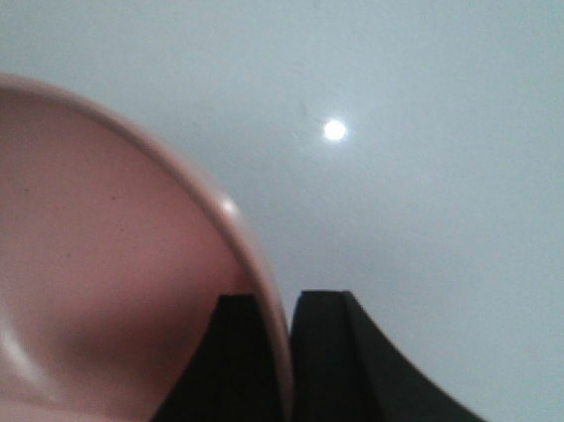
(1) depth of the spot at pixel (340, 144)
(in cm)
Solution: about 32.8 centimetres
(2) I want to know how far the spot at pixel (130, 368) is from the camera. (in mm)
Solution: about 156 millimetres
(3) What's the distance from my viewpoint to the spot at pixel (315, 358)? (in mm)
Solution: about 92 millimetres
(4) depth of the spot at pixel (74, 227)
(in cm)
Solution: about 15.0 centimetres
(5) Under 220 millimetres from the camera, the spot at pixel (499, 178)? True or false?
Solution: false
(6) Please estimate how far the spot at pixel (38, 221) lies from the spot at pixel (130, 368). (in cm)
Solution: about 5.4 centimetres
